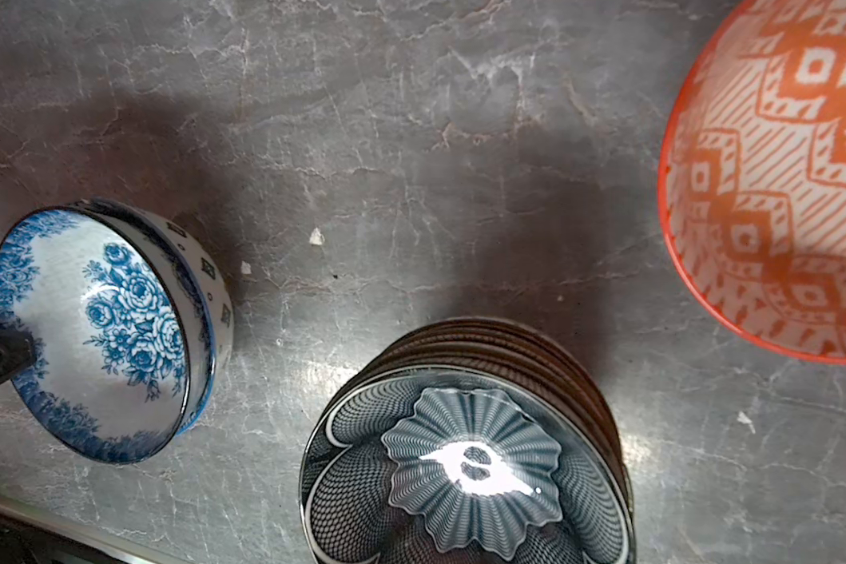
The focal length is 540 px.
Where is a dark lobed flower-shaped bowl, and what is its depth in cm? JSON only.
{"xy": [465, 496], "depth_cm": 22.8}
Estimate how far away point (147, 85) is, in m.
0.29
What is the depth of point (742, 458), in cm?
24.8
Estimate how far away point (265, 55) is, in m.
0.26
